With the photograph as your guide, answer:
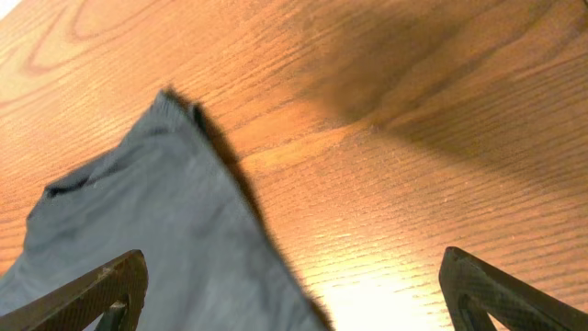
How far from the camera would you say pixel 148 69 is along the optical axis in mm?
294

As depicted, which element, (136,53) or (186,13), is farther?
(136,53)

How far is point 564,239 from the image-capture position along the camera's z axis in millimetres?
165

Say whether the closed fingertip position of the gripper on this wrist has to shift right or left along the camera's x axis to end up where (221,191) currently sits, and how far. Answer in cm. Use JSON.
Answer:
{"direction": "left", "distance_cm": 5.9}

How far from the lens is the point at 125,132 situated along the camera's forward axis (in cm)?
30.2

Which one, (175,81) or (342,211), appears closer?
(342,211)

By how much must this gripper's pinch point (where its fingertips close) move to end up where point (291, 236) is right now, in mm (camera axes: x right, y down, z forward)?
(1, 20, 132)

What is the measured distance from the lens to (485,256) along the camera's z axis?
17.9 cm

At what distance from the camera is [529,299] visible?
6.4 centimetres

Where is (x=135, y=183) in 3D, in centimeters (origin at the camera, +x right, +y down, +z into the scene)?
(-15.3, 1.9, 29.2)

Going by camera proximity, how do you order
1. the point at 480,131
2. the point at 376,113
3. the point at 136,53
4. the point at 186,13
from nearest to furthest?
the point at 480,131
the point at 376,113
the point at 186,13
the point at 136,53

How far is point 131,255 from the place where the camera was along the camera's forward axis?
0.090 m

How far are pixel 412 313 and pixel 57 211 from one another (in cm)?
37.7

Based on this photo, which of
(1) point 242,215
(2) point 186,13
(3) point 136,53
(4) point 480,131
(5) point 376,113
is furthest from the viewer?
(3) point 136,53

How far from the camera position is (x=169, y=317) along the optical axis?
0.876 ft

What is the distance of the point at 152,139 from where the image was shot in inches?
11.31

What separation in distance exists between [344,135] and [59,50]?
362 millimetres

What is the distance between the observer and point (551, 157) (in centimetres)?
16.9

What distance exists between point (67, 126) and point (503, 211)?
42.2 centimetres

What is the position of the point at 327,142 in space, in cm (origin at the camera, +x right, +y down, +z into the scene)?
(2.7, -1.6, 22.0)

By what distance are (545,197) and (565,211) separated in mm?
12

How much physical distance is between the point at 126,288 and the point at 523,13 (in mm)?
245

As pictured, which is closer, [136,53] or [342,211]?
[342,211]

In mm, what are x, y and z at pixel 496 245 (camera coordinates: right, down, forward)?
(123, 49, 177)

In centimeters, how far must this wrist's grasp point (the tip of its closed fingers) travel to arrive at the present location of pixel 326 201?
12.6

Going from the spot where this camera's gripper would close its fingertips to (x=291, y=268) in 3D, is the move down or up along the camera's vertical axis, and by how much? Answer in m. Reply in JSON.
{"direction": "down", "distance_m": 0.044}

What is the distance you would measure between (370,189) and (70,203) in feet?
1.071
